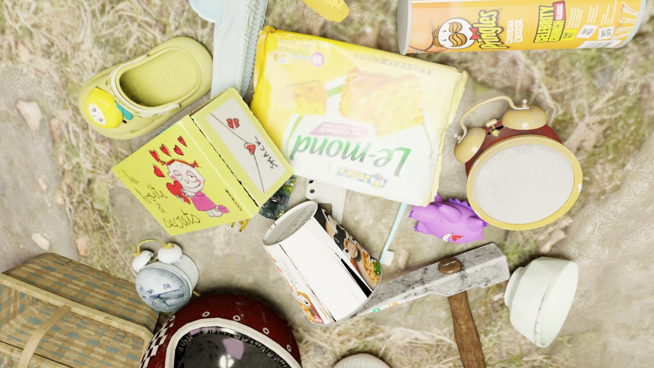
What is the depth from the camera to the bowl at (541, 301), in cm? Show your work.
Edges: (541, 257), (541, 347)
True span across the line of sight ≈ 11.7 cm
Span in pixels = 347 - 257 = 90 px
Focal length ≈ 470 px
Depth = focal length · true span / span in pixels = 470 · 11.7 / 90 = 61.1 cm
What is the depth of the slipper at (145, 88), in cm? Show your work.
Edges: (84, 120), (212, 59)
True span across the line of sight ≈ 17.1 cm
Span in pixels = √((212 - 84)² + (120 - 59)²) = 142 px
Depth = focal length · true span / span in pixels = 470 · 17.1 / 142 = 56.6 cm
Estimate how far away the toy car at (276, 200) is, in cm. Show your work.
Edges: (296, 175), (259, 213)
True span across the line of sight ≈ 7.1 cm
Span in pixels = √((296 - 259)² + (213 - 175)²) = 53 px
Depth = focal length · true span / span in pixels = 470 · 7.1 / 53 = 63.0 cm
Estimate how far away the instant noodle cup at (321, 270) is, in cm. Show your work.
Edges: (274, 221), (360, 306)
True span across the line of sight ≈ 15.6 cm
Span in pixels = √((360 - 274)² + (306 - 221)²) = 121 px
Depth = focal length · true span / span in pixels = 470 · 15.6 / 121 = 60.6 cm
